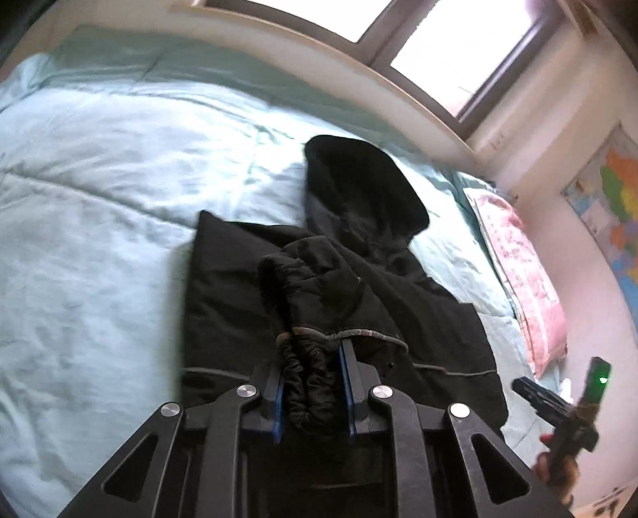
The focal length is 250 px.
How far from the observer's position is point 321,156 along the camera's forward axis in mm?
375

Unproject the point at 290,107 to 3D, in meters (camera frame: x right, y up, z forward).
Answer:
(-0.077, 0.410, 0.599)

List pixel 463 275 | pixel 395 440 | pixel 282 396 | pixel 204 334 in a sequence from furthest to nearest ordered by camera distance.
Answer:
pixel 463 275 → pixel 204 334 → pixel 282 396 → pixel 395 440

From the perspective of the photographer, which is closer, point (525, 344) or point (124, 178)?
point (124, 178)

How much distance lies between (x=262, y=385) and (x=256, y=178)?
33.3cm

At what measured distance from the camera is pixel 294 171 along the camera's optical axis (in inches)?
16.99

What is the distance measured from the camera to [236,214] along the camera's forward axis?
0.29 meters

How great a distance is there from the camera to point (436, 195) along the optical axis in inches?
31.29

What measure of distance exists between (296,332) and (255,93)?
667mm

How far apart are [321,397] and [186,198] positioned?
26.7 centimetres

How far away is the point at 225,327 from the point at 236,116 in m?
0.44

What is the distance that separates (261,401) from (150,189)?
0.27 m

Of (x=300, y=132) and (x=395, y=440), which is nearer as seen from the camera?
(x=395, y=440)

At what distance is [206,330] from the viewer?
167 millimetres

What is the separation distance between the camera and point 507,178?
0.87 m

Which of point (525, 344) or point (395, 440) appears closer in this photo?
point (395, 440)

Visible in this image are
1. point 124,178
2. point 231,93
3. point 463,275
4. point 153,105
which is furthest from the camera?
point 463,275

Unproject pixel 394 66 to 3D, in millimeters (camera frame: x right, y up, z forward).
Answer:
(282, 731, 724)

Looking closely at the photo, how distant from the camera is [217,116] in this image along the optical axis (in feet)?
1.32

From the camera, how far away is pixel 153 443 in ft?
0.15

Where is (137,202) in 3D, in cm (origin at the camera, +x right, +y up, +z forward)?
(-19.5, 6.5, 22.0)

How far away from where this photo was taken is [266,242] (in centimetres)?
25.2

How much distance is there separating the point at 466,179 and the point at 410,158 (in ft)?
0.89
